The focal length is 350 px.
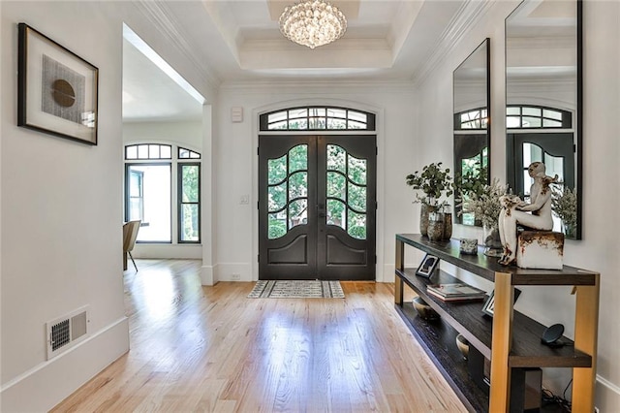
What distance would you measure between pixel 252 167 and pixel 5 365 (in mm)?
3448

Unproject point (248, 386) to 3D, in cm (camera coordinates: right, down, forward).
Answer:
(-36, 105, 203)

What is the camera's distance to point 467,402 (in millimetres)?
1730

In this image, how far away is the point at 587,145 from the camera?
1.66 meters

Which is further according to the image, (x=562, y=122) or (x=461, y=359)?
(x=461, y=359)

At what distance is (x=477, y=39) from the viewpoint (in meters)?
2.80

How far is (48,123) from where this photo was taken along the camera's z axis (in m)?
1.79

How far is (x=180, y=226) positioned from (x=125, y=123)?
2.29 m

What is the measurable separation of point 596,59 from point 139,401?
9.36 ft

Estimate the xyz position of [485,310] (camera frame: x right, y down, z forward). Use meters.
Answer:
(1.05, 0.62, 2.06)

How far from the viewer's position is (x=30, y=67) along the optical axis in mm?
1680

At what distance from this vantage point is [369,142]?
470 cm

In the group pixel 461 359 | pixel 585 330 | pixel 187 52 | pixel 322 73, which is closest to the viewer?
pixel 585 330

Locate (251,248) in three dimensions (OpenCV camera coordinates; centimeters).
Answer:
(-80, 58, 474)

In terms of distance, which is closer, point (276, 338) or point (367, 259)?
point (276, 338)

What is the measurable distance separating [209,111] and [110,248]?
2655 millimetres

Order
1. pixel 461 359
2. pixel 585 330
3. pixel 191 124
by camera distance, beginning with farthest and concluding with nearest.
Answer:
pixel 191 124
pixel 461 359
pixel 585 330

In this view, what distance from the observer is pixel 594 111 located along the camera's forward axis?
1622 mm

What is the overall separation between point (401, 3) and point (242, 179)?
2.78m

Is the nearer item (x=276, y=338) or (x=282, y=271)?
(x=276, y=338)

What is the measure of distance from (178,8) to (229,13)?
702 mm

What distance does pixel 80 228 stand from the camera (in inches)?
80.9

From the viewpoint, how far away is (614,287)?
1512mm
